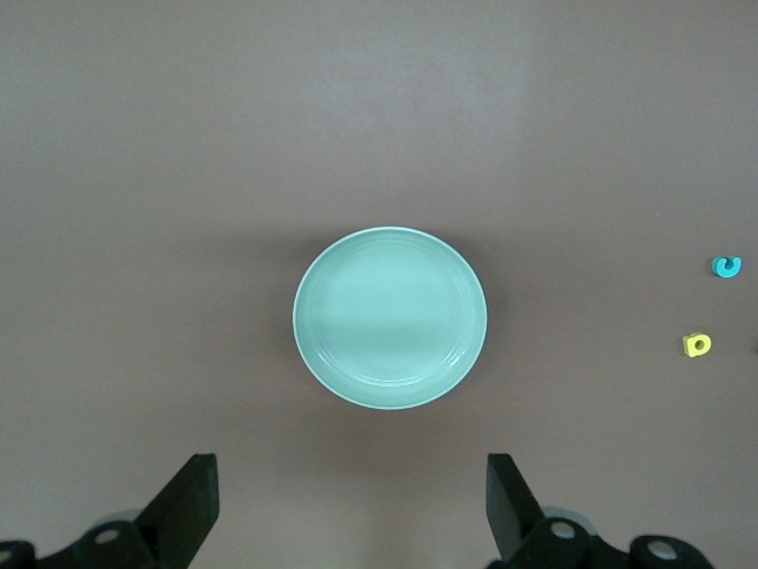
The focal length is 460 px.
**Question:** Looking at the picture, what's the actual width of the plate near (391, 308)?
**Answer:** My estimate is 7.8 inches.

**Question:** What's the distance to the plate near (391, 308) from the camera position?
**Answer:** Approximately 19.2 inches.

